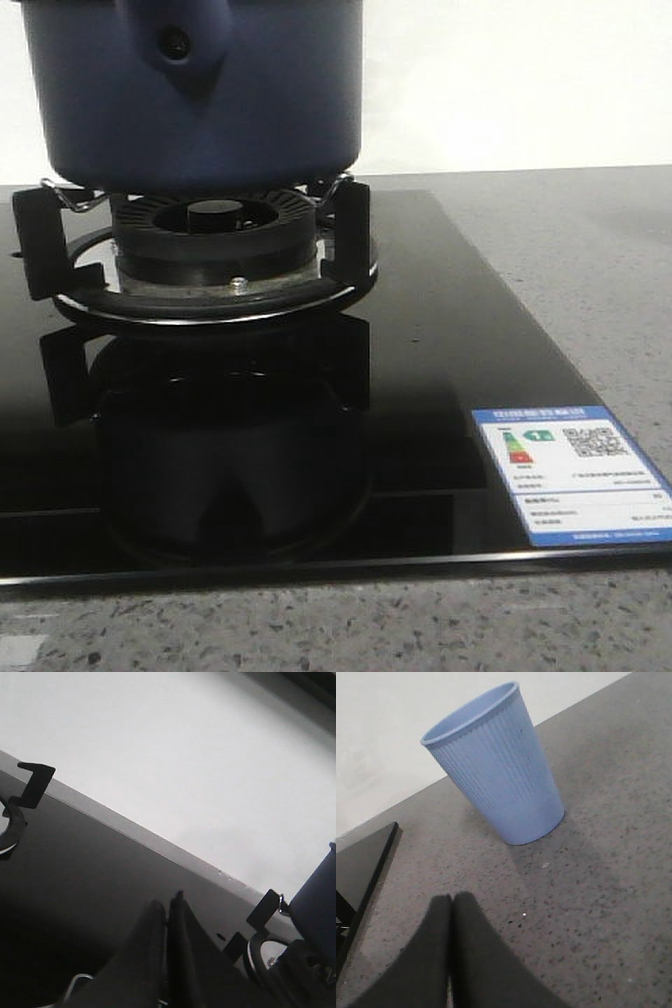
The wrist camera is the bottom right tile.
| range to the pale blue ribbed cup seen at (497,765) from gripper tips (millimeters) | 167 |
